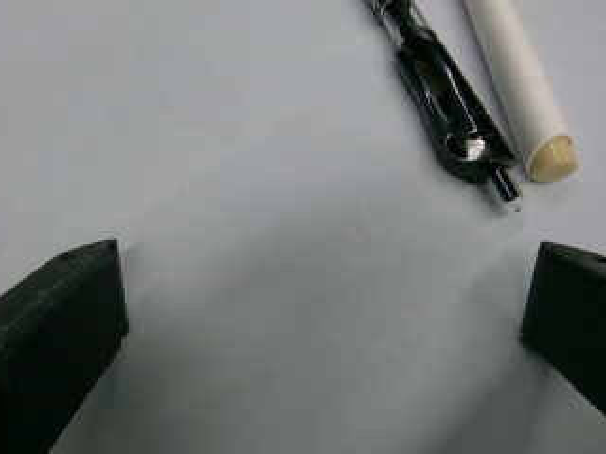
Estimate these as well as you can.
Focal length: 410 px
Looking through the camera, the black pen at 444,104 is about 12.0 cm away.
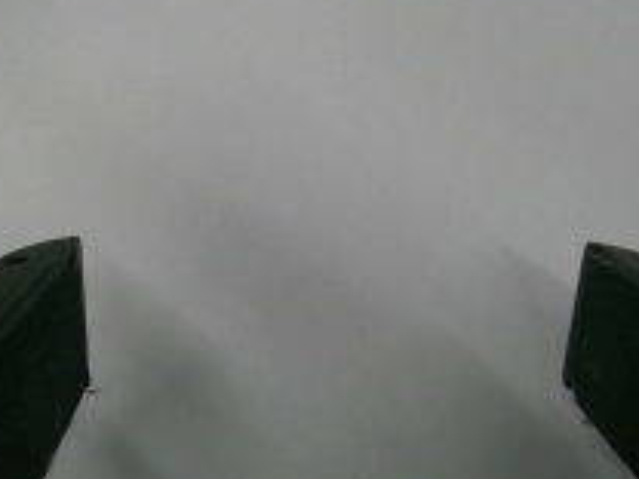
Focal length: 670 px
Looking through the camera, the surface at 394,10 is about 15.6 cm away.
